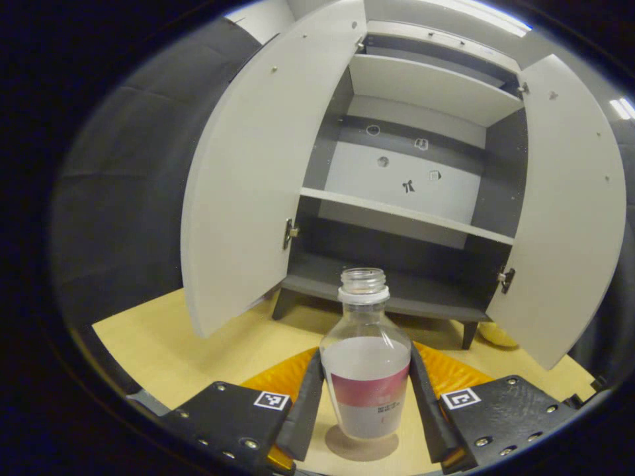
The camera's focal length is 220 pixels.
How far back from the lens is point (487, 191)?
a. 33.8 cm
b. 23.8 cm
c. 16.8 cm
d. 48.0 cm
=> d.
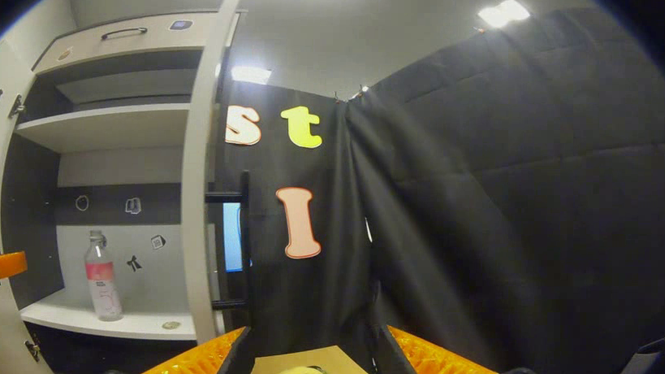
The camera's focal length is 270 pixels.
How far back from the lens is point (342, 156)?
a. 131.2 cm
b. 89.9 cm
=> a.
